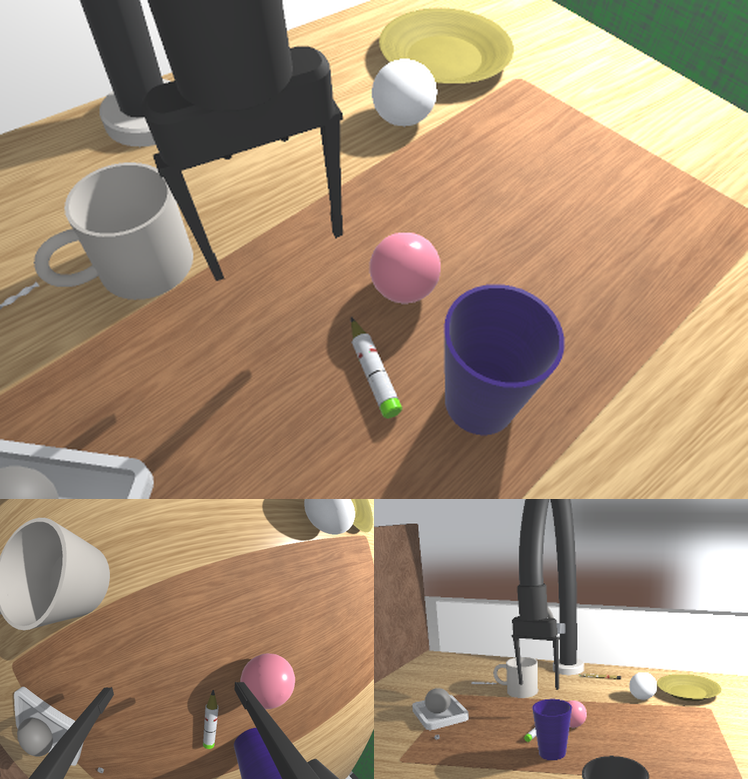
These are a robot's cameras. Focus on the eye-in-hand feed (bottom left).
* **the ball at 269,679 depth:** 13.9 centimeters
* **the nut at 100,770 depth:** 20.6 centimeters
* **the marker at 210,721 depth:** 18.5 centimeters
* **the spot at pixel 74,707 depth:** 18.4 centimeters
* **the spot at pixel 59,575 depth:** 14.7 centimeters
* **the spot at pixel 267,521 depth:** 15.5 centimeters
